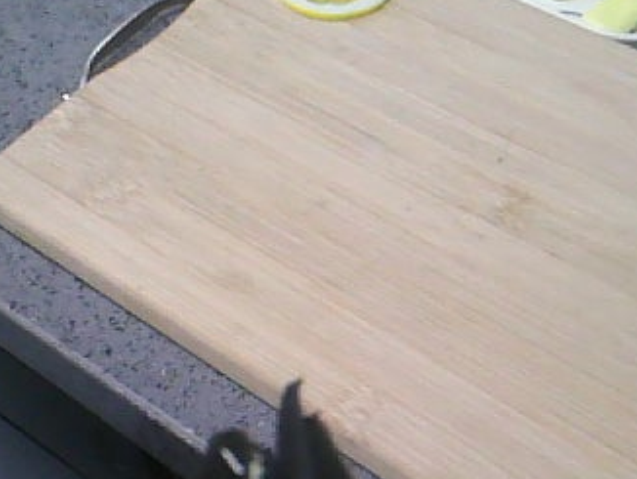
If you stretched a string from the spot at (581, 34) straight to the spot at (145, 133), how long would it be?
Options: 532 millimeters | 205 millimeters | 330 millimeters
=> 205 millimeters
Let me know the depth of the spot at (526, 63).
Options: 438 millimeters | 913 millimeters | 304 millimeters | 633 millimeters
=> 438 millimeters
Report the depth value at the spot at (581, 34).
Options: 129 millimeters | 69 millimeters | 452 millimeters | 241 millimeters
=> 452 millimeters
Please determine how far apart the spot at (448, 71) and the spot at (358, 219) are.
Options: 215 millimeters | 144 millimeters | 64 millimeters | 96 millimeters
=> 96 millimeters
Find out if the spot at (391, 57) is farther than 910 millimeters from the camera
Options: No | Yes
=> No
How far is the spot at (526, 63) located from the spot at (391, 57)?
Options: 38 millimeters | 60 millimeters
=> 60 millimeters
